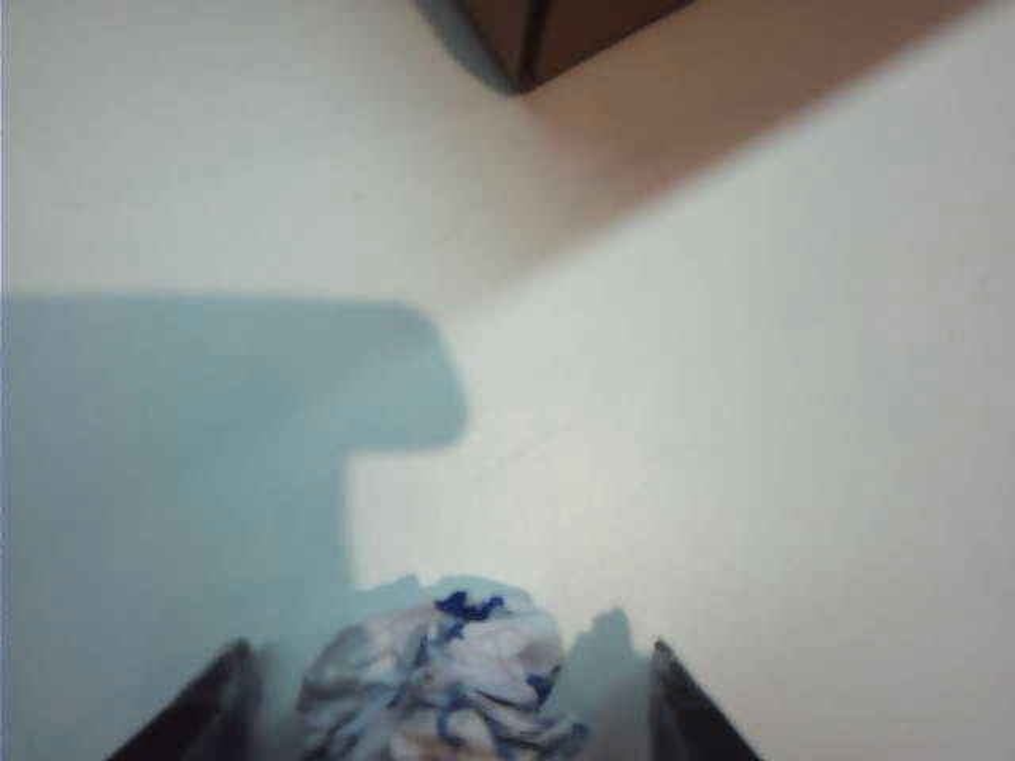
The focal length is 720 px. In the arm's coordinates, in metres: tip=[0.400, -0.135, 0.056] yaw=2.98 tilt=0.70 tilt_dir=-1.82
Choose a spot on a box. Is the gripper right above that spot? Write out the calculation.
Box: at (540, 27)
Where the gripper would land: (450, 670)
Error right in the image ≈ 0.009 m
Error up in the image ≈ 0.093 m
Image right, in the arm's axes = (cos(yaw), sin(yaw)) = (cos(2.98), sin(2.98)) = (-0.987, 0.161)
Image up, in the arm's axes = (-sin(yaw), cos(yaw)) = (-0.161, -0.987)
Move = error right * image right + error up * image up = 0.009 * (-0.987, 0.161) + 0.093 * (-0.161, -0.987) = (-0.024, -0.090) m
New position = tip + move = (0.400, -0.135) + (-0.024, -0.090) = (0.376, -0.225) m
Length of the move = sqrt((-0.024)^2 + (-0.090)^2) = 0.093 m
Lined up (within 0.02 m)? 0.093 >= 0.02, so no
